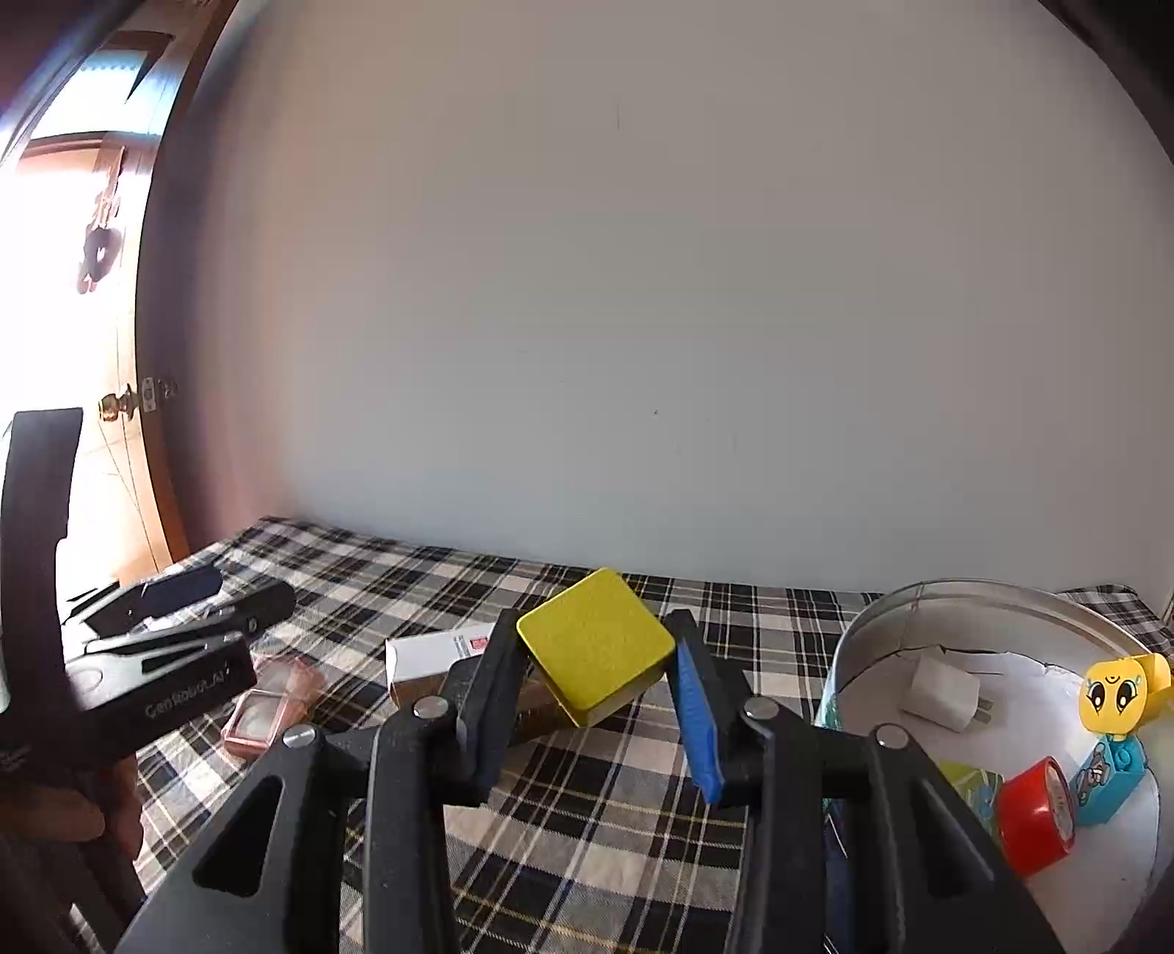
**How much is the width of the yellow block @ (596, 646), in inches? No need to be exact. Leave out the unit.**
1

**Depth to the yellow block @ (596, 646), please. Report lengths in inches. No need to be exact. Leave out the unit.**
4

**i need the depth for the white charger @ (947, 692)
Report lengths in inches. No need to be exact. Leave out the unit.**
7

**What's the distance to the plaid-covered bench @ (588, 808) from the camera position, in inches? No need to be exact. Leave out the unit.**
7

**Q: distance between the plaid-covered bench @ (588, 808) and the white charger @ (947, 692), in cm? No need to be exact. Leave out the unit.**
20

